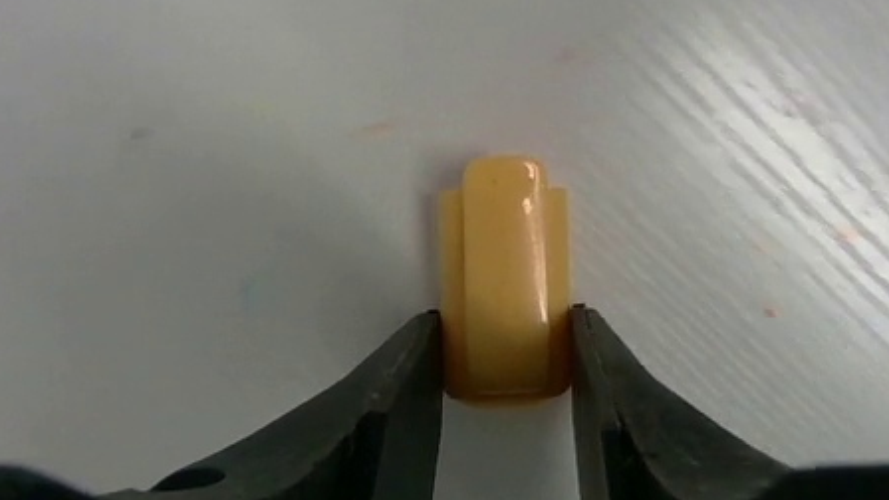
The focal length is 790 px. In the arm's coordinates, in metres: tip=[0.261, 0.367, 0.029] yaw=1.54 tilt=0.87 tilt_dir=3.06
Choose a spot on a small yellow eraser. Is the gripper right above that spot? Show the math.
Small yellow eraser: at (505, 221)
Where the gripper would land: (506, 329)
Gap right in the picture ≈ -0.001 m
Gap up in the picture ≈ 0.021 m
Picture right, in the arm's axes = (cos(yaw), sin(yaw)) = (cos(1.54), sin(1.54)) = (0.031, 1.000)
Picture up, in the arm's axes = (-sin(yaw), cos(yaw)) = (-1.000, 0.031)
Move = gap right × picture right + gap up × picture up = -0.001 × (0.031, 1.000) + 0.021 × (-1.000, 0.031) = (-0.021, 0.000) m
New position = tip + move = (0.261, 0.367) + (-0.021, 0.000) = (0.240, 0.367) m
Length of the move = √((-0.021)² + 0.000²) = 0.021 m
Lined up (within 0.02 m)? 0.021 ≥ 0.02, so no
